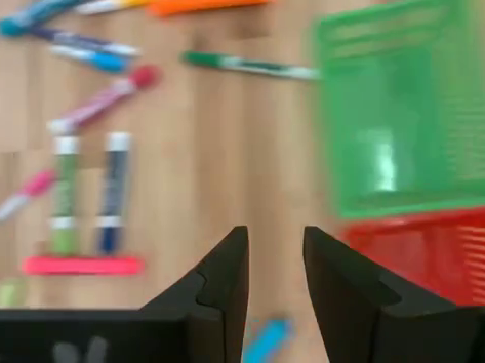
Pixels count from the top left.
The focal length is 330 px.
Q1. Reading the objects left to right like words in a sentence, does the green-and-white marker seen at (209, 59) come after or before the purple-capped marker seen at (64, 38)?
A) before B) after
A1. B

Q2. From the camera's view, which side of the gripper is the purple-capped marker seen at (64, 38) on, right or left?
A) right B) left
A2. B

